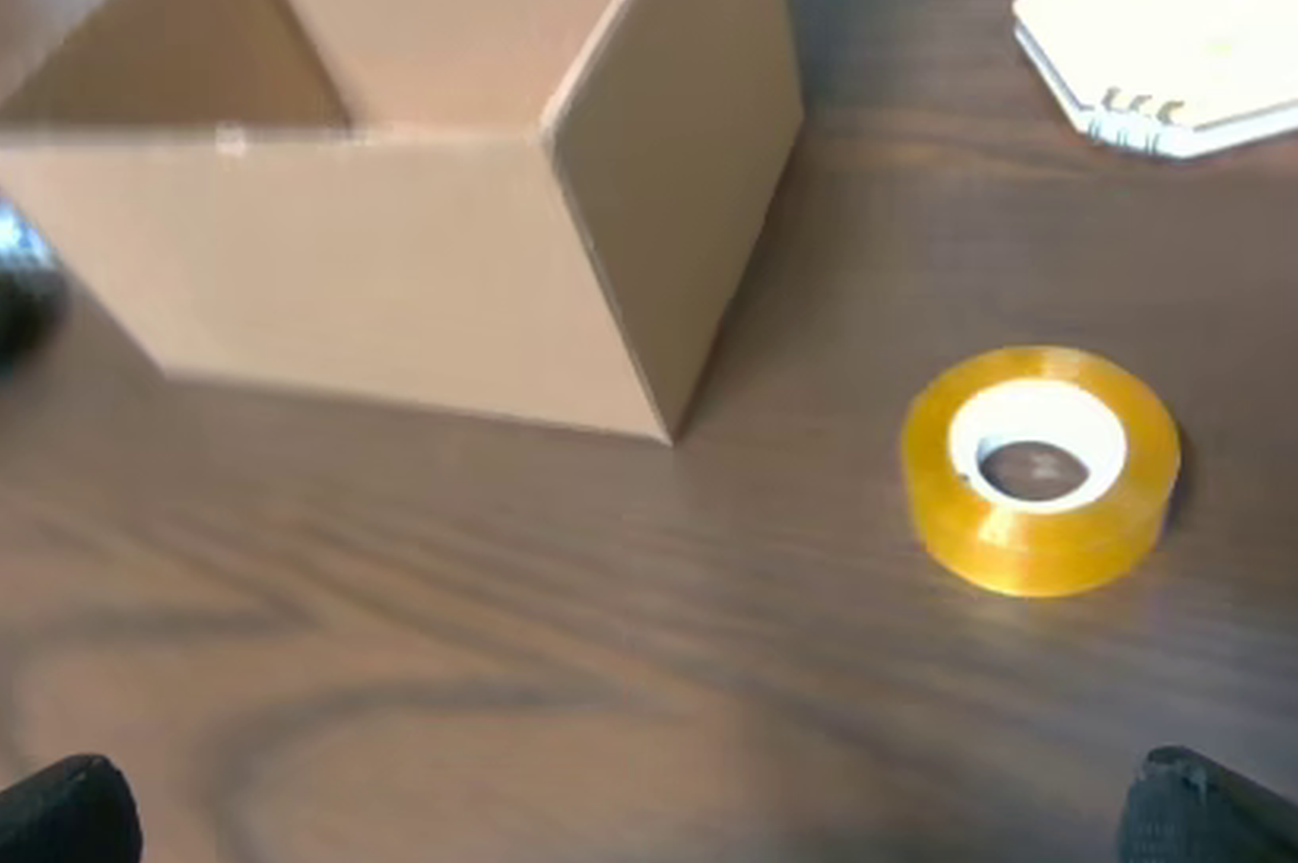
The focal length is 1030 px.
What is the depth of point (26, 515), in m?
0.33
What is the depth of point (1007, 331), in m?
0.26
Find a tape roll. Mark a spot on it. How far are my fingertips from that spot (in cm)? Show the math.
Where the fingertips would meet: at (610, 837), depth ≈ 9.5 cm
Tape roll: at (1042, 540), depth ≈ 20.9 cm
Forward = object depth - fingertip depth = 20.9 - 9.5 = 11.4 cm
Right of the fingertips ≈ 8.8 cm
Down from the fingertips ≈ -1.8 cm
Straight-line distance = sqrt(forward^2 + right^2 + down^2) = sqrt(11.4^2 + 8.8^2 + (-1.8)^2) = 14.5 cm
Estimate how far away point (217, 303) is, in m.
0.29
